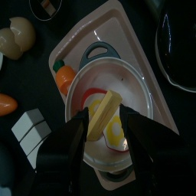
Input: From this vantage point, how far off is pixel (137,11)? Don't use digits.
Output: nine inches
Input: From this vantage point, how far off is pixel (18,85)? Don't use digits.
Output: ten inches
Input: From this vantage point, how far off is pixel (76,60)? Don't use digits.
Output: nine inches
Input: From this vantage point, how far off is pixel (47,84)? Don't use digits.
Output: ten inches
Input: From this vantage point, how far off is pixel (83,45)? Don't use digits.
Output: nine inches
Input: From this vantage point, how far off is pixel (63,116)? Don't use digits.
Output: ten inches
